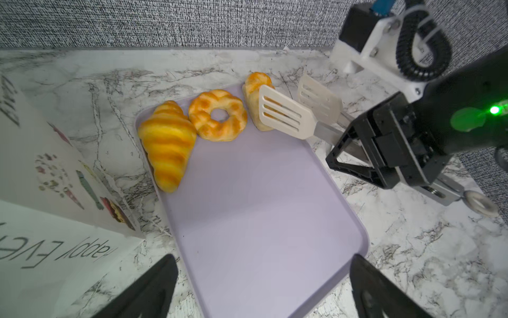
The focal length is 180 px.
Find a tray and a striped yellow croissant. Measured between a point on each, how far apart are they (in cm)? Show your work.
Tray: at (267, 229), depth ≈ 27.7 cm
Striped yellow croissant: at (166, 133), depth ≈ 26.0 cm
Difference across the image ≈ 20.2 cm
Depth difference = 27.7 - 26.0 = 1.7 cm
Total distance = √(difference across the image² + depth difference²) = √(20.2² + 1.7²) = 20.3 cm
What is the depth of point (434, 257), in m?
0.318
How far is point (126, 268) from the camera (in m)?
0.226
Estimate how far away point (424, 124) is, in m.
0.137
